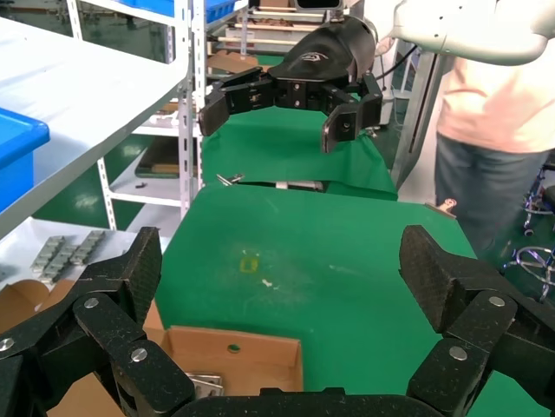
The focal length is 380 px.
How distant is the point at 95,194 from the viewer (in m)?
2.217

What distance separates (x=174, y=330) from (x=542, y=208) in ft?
8.586

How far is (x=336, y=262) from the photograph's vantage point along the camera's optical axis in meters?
0.703

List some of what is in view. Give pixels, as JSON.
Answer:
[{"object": "person", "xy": [527, 114]}]

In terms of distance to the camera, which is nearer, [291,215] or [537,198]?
[291,215]

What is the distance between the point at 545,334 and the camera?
3.99 inches

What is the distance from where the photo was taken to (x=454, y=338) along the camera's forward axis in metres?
0.091

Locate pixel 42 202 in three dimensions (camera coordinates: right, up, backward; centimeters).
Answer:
(-22.4, 0.5, -34.4)

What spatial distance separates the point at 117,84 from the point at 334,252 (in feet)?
1.578

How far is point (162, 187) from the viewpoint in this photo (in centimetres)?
174.1

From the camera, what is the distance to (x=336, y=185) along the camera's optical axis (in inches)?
55.64

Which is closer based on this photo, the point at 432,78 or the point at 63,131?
the point at 63,131

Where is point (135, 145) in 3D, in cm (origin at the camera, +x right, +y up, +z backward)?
(-107.4, 47.5, -278.9)

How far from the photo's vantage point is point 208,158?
1.383 metres

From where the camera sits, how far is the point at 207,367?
0.496 metres

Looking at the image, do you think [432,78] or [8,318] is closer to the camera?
[8,318]

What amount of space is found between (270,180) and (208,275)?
2.692ft

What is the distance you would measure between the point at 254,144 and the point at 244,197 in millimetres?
580
